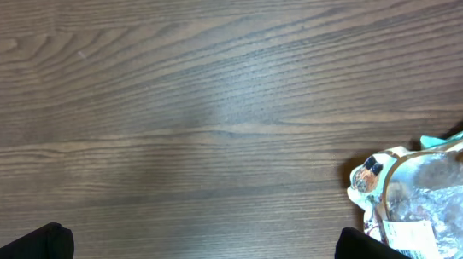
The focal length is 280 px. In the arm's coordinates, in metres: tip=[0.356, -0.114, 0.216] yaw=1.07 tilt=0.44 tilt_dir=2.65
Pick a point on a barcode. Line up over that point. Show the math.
Barcode: at (418, 253)
Going straight down, the gripper lands at: (201, 167)
Error right in the picture ≈ 0.221 m
Error up in the picture ≈ -0.082 m
Picture right, in the arm's axes = (cos(yaw), sin(yaw)) = (cos(1.07), sin(1.07)) = (0.480, 0.877)
Picture up, in the arm's axes = (-sin(yaw), cos(yaw)) = (-0.877, 0.480)
Move = error right × picture right + error up × picture up = 0.221 × (0.480, 0.877) + (-0.082) × (-0.877, 0.480) = (0.178, 0.154) m
Target = tip + move = (0.356, -0.114) + (0.178, 0.154) = (0.534, 0.040) m
Length of the move = √(0.178² + 0.154²) = 0.235 m
Lined up already (within 0.02 m)? 0.235 ≥ 0.02, so no
